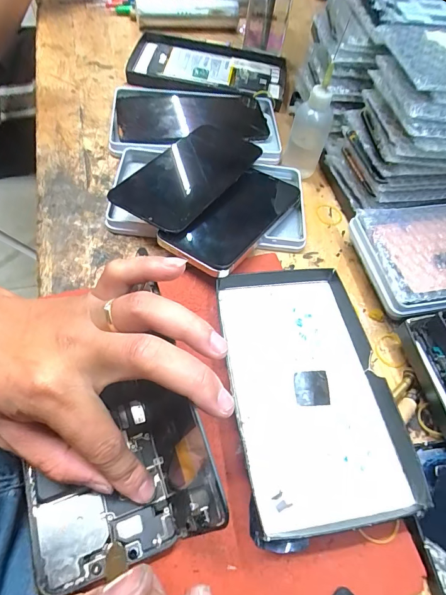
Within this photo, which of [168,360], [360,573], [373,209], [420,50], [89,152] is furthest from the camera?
[89,152]

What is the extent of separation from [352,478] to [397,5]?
347mm

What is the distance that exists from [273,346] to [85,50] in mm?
448

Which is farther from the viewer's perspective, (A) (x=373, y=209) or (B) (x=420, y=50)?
(A) (x=373, y=209)

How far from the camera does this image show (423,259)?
0.910ft

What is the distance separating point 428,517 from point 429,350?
4.30 inches

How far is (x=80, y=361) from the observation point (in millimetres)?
178

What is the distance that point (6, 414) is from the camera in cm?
17.9

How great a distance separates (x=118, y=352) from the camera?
0.166m

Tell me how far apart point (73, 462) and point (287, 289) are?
0.654 feet

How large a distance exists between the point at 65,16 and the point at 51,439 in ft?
1.791

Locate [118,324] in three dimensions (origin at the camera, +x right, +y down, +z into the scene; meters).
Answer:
(-0.055, 0.014, 0.187)

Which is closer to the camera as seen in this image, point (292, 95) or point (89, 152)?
point (89, 152)

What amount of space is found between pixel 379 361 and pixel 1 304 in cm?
27.2

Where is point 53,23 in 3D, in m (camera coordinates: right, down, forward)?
(-0.218, -0.353, 0.470)

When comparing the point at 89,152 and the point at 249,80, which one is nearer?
the point at 89,152

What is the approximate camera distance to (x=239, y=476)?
0.226 m

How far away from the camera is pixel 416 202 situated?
31.6 centimetres

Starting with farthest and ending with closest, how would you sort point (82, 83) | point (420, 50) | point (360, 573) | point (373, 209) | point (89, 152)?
point (82, 83) → point (89, 152) → point (373, 209) → point (420, 50) → point (360, 573)

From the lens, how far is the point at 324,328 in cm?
28.1

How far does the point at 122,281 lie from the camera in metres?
0.201

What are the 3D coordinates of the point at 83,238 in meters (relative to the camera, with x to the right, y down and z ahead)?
(-0.122, -0.052, 0.314)

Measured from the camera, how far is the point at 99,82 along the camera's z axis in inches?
16.80
